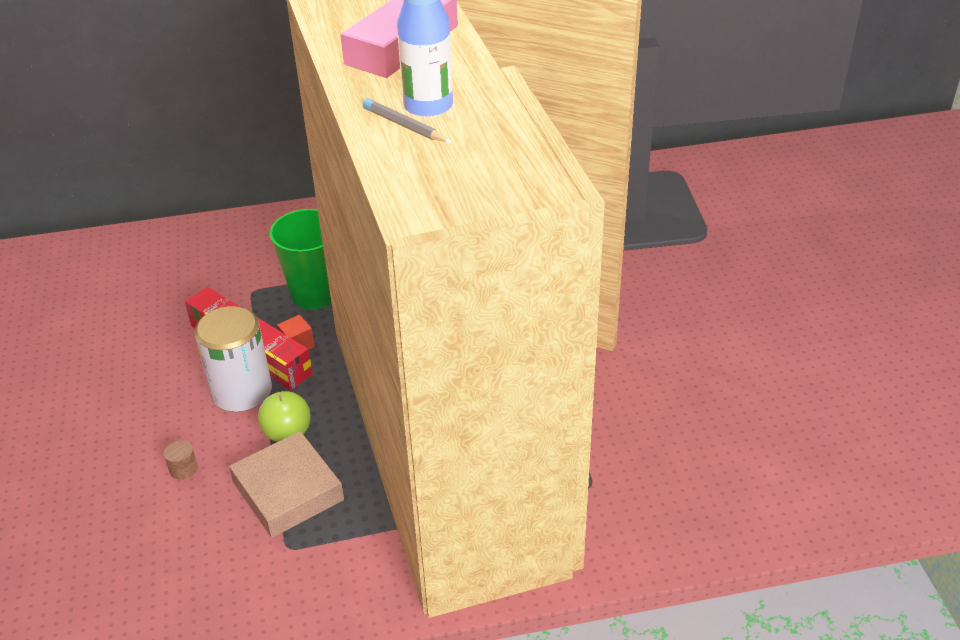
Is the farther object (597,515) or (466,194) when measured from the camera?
(597,515)

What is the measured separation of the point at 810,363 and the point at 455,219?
0.70 metres

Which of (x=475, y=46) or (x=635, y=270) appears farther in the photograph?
(x=635, y=270)

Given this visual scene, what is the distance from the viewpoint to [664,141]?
1875 millimetres

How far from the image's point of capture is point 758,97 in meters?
1.53

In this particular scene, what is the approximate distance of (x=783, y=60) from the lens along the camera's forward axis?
1501mm

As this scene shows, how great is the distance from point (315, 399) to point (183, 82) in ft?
1.83

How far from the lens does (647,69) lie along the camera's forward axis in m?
1.45

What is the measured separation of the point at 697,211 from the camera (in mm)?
1624

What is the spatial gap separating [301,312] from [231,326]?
0.626 ft

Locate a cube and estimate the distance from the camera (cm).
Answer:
(298,331), 142.2 cm

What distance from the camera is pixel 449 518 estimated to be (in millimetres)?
1052

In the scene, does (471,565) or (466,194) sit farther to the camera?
(471,565)

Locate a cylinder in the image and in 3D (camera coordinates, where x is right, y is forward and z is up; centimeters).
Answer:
[180,459], at (-33.4, 127.1, -15.6)

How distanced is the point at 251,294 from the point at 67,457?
0.33 m

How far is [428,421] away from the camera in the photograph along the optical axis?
0.96m

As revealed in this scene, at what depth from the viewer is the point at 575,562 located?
1.17 m

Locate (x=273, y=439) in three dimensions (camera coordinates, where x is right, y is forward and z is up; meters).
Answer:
(-0.236, 1.305, -0.137)

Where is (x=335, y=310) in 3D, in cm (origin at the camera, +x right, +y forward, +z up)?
(-17.7, 139.5, 1.2)
